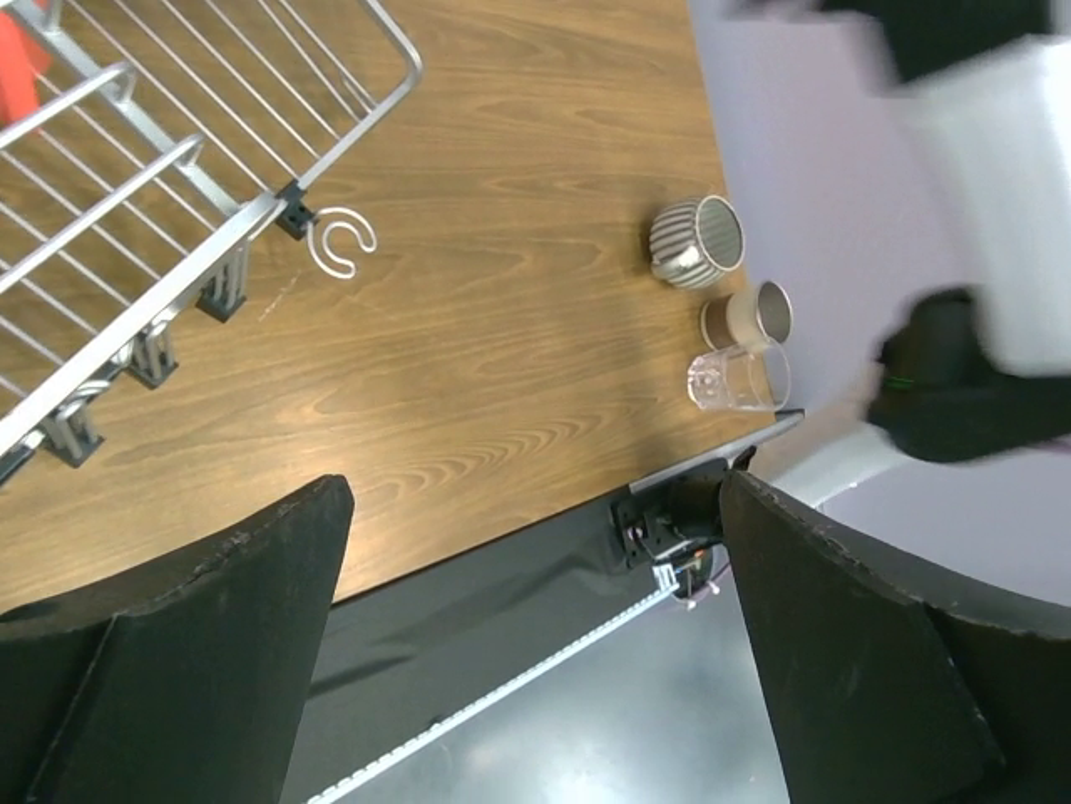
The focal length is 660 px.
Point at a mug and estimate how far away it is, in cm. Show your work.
Position in the image: (696, 235)
Edges: (691, 200), (702, 286)
Apparent size = sqrt((702 - 691)^2 + (286 - 200)^2) = 87 px
Real size: about 9.4 cm
Distance = focal length * real size / apparent size = 660 * 9.4 / 87 = 71.3 cm
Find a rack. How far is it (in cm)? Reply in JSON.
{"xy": [154, 67], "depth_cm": 43.1}
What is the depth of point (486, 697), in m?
0.550
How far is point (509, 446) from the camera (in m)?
0.597
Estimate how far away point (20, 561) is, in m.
0.367
